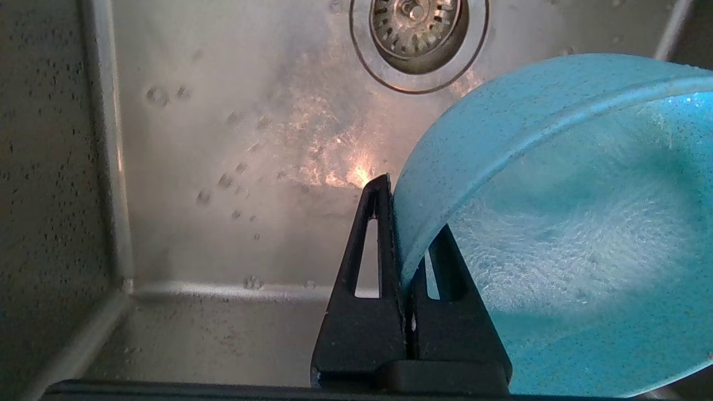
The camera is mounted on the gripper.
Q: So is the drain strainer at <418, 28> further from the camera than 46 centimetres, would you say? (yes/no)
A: no
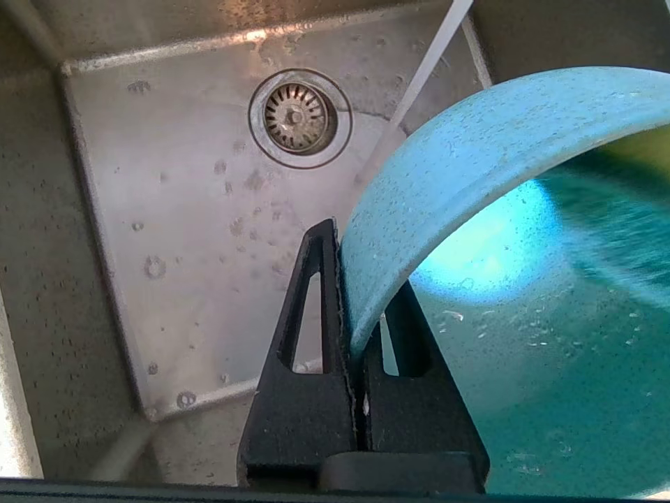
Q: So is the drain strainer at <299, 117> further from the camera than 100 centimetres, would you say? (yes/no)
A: no
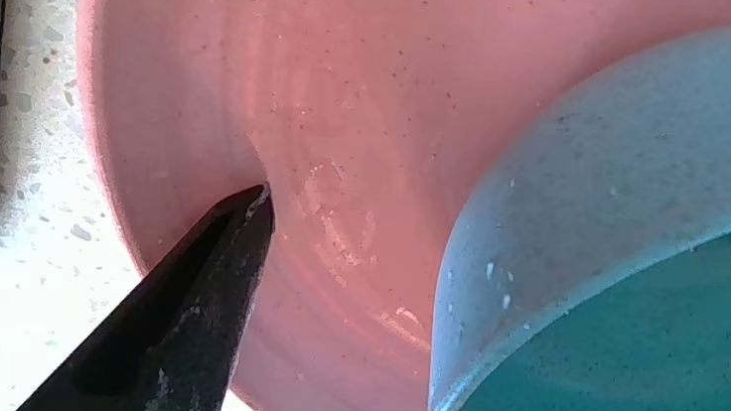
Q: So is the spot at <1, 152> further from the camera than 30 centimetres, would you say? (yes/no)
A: no
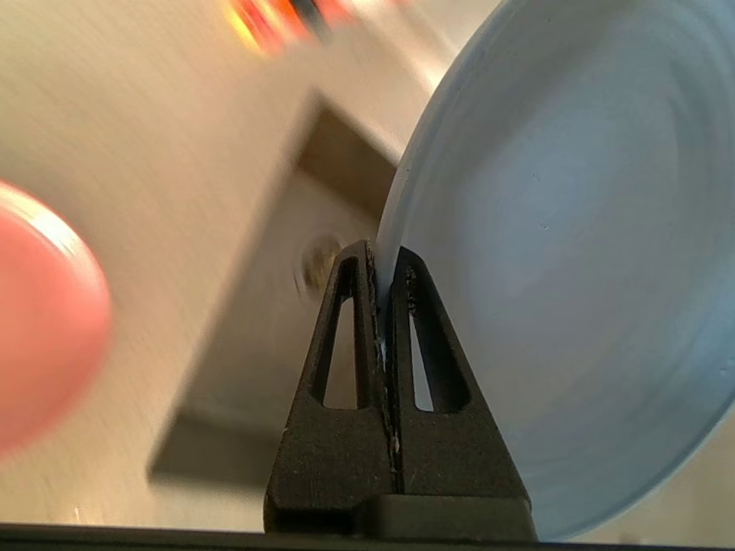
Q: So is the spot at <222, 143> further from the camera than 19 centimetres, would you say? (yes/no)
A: yes
